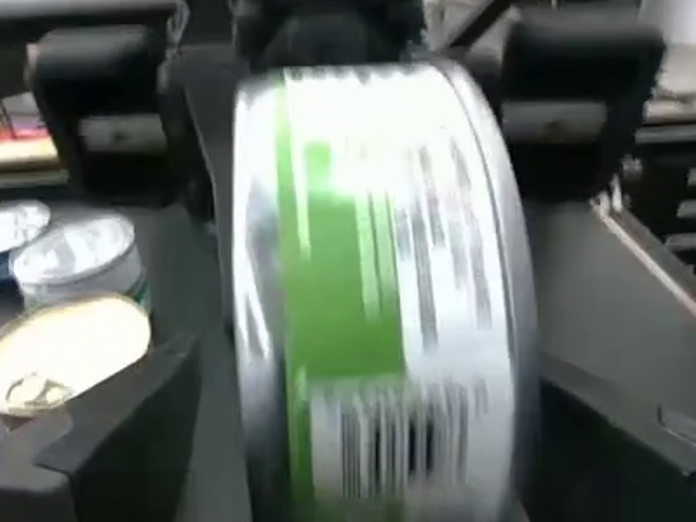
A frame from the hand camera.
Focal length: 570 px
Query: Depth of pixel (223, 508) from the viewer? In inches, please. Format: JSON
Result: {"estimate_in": 11}
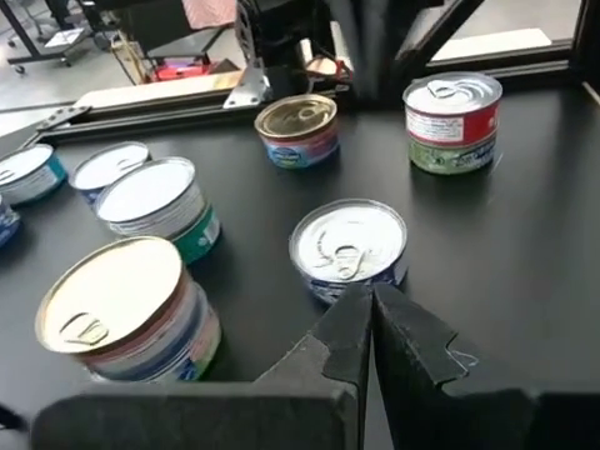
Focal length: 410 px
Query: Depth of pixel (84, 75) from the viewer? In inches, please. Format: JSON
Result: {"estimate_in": 137}
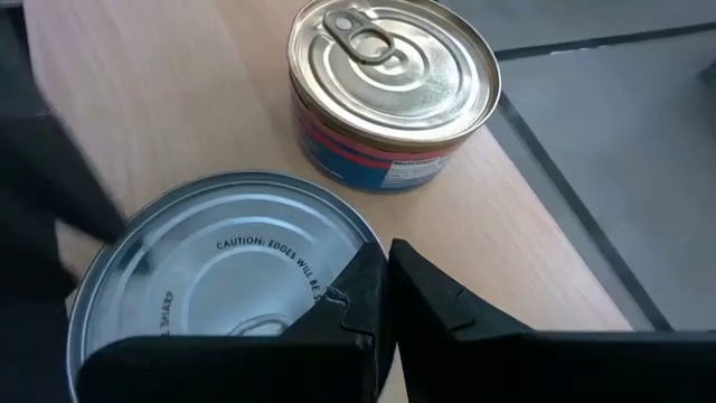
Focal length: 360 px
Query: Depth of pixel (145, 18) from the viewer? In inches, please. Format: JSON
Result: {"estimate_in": 7}
